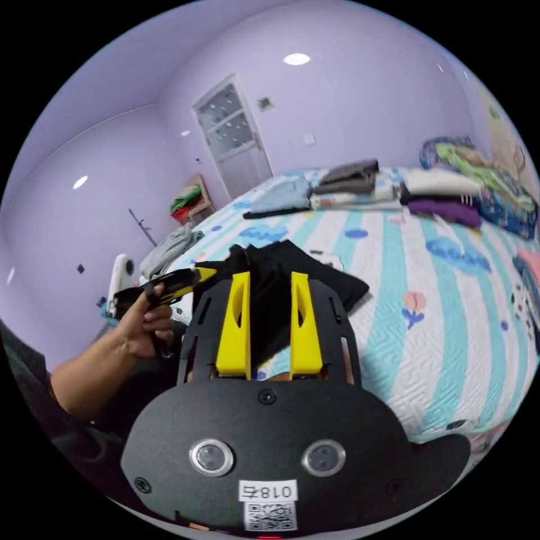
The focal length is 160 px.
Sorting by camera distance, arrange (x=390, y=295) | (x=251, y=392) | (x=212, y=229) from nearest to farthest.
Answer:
(x=251, y=392), (x=390, y=295), (x=212, y=229)

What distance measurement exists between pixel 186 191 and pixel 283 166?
152.5 cm

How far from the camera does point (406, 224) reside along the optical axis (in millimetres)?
388

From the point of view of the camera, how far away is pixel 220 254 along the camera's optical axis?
568 millimetres

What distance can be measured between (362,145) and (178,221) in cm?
257.0

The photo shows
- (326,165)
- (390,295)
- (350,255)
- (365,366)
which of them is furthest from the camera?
(326,165)

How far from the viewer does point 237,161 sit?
1659 millimetres

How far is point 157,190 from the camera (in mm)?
1837

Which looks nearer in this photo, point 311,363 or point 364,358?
point 311,363

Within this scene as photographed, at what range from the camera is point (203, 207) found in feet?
7.009

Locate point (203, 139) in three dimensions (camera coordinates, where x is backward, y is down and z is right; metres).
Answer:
(-1.569, -1.854, -0.922)

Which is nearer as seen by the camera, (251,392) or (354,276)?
(251,392)

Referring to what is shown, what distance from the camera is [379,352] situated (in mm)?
193

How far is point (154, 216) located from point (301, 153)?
216.3 centimetres

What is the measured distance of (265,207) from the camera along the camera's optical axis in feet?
2.319

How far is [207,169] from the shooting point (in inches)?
75.06

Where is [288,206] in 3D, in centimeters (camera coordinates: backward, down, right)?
(-65.7, -30.4, 7.7)

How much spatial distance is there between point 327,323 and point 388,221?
544mm

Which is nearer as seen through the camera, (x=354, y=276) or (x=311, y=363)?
(x=311, y=363)

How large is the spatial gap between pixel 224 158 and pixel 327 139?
133.0cm

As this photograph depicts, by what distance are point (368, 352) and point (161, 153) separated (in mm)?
3127

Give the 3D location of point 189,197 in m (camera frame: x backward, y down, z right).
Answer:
(-1.971, -1.136, -1.190)

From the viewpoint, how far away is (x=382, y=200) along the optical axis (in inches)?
18.24
